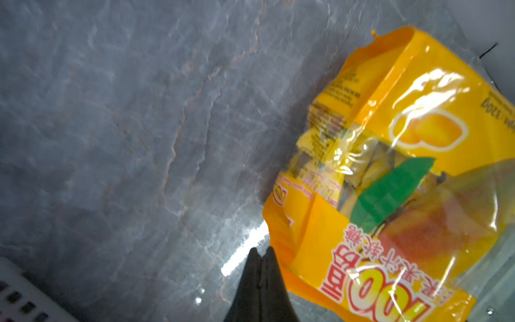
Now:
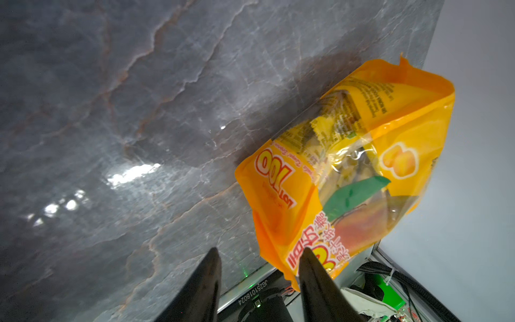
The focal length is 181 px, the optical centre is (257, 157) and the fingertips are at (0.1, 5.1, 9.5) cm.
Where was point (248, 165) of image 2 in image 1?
[271, 202]
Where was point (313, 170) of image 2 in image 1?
[303, 184]
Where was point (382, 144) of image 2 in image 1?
[380, 125]
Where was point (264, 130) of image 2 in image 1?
[273, 167]
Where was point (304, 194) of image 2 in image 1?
[302, 210]
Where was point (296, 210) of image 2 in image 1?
[296, 228]
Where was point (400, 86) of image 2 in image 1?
[362, 65]
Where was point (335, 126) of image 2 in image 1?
[320, 135]
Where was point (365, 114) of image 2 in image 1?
[342, 109]
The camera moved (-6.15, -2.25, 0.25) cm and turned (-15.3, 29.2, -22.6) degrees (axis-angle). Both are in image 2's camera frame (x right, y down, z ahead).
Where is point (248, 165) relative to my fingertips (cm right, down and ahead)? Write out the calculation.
In image 1: (271, 202)
Lens distortion: small
Corrected for the turn = (271, 202) rotated by (15.3, -29.2, 22.6) degrees = (166, 138)
Shift in x = 166 − 248 = -82 px
Pixels from centre = 166 − 257 = -91 px
Depth = (focal length × move right − pixels from centre × move ahead) / shift = (181 × (-6.15) − (-91) × 0.25) / (-82) = (-1113.15 − (-22.75)) / (-82) = -1090.4 / (-82) = 13.3 cm
Right of the camera = (x − centre x) × depth / focal length = (248 − 257) × 13.3 / 181 = -0.7 cm
Down from the camera = (y − centre y) × depth / focal length = (165 − 157) × 13.3 / 181 = 0.6 cm
Offset = (right, down, depth) − fingertips = (-0.7, 0.6, 13.3) − (0.1, 5.1, 9.5) = (-0.8, -4.5, 3.8) cm
Is that point where the fingertips would close? no
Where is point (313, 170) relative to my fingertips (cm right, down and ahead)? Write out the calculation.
In image 1: (303, 184)
Lens distortion: small
Corrected for the turn = (303, 184) rotated by (15.3, -29.2, 22.6) degrees = (206, 133)
Shift in x = 206 − 313 = -107 px
Pixels from centre = 206 − 257 = -51 px
Depth = (focal length × move right − pixels from centre × move ahead) / shift = (181 × (-6.15) − (-51) × 0.25) / (-107) = (-1113.15 − (-12.75)) / (-107) = -1100.4 / (-107) = 10.3 cm
Right of the camera = (x − centre x) × depth / focal length = (313 − 257) × 10.3 / 181 = 3.2 cm
Down from the camera = (y − centre y) × depth / focal length = (170 − 157) × 10.3 / 181 = 0.7 cm
Offset = (right, down, depth) − fingertips = (3.2, 0.7, 10.3) − (0.1, 5.1, 9.5) = (3.1, -4.4, 0.8) cm
Is that point where the fingertips would close? no
